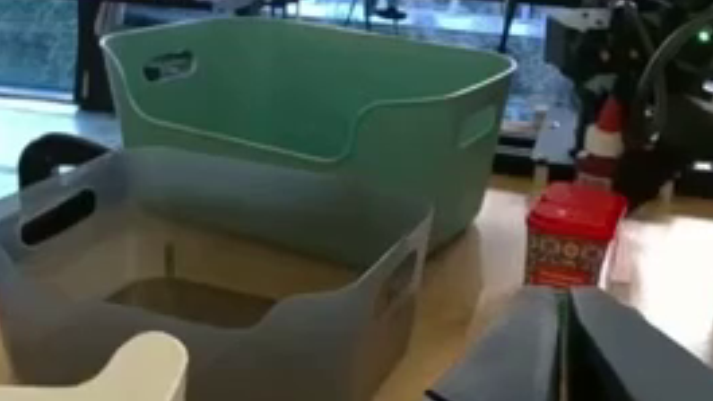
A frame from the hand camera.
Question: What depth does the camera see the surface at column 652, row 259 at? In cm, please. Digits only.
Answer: 60.3

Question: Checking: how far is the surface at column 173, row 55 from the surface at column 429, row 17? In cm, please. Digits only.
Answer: 68.3

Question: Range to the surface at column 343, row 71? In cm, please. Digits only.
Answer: 71.3

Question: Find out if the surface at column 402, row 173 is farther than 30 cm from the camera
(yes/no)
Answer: Yes

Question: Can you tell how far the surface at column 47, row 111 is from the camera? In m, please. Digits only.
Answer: 3.933

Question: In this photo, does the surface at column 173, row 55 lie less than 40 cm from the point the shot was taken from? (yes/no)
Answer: No

